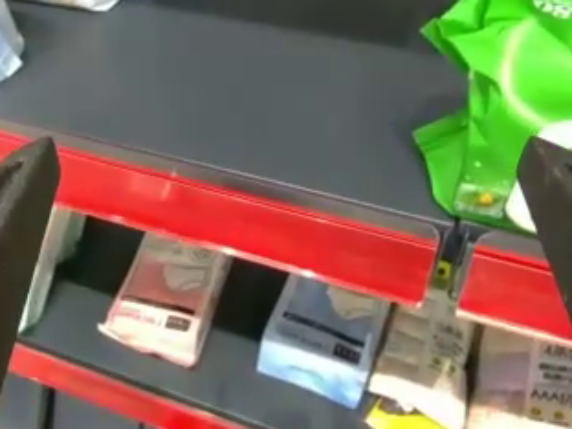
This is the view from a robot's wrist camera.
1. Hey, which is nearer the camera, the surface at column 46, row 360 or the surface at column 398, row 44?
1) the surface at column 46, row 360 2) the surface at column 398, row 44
2
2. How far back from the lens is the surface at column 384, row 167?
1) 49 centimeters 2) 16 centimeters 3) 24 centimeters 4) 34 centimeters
4
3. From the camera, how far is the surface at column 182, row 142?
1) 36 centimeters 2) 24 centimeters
1
